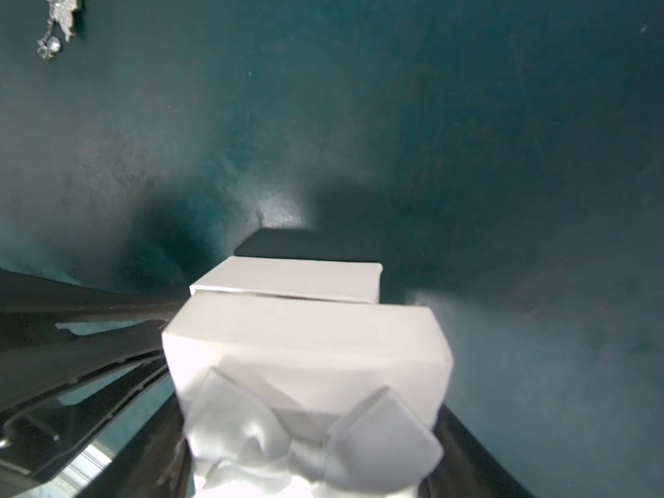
lateral and vertical gripper move to the smaller bow box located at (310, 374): Right by 3 mm; up by 31 mm
